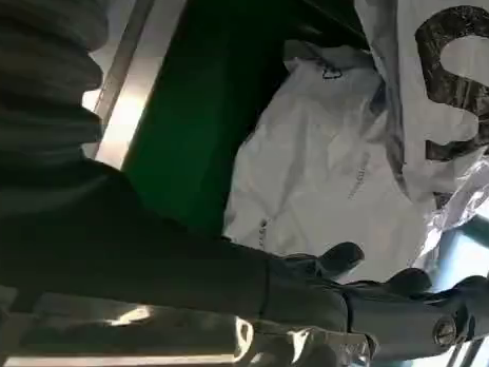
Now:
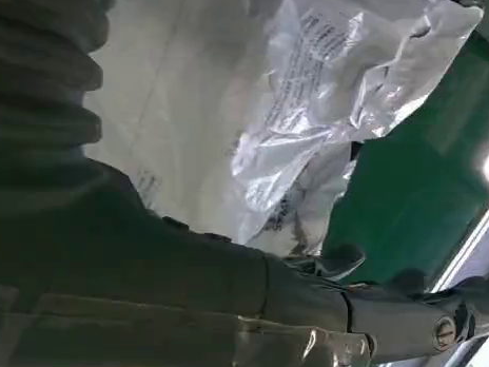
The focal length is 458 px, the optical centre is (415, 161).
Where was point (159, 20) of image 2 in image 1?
[373, 201]
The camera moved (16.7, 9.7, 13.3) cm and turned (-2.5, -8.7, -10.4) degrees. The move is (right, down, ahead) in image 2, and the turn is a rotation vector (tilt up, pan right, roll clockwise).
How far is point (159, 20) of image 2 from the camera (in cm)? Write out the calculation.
Match in image 1: (373, 201)
Lens distortion: small
With the camera's turn undone = (373, 201) rotated by (2.5, 8.7, 10.4) degrees = (438, 179)
Shift in x = 438 - 159 = 279 px
Pixels from centre = 438 - 415 = 23 px
Depth = (focal length * move right - pixels from centre * move ahead) / shift = (458 * 16.7 - 23 * 13.3) / 279 = (7648.6 - 305.9) / 279 = 7342.7 / 279 = 26.3 cm
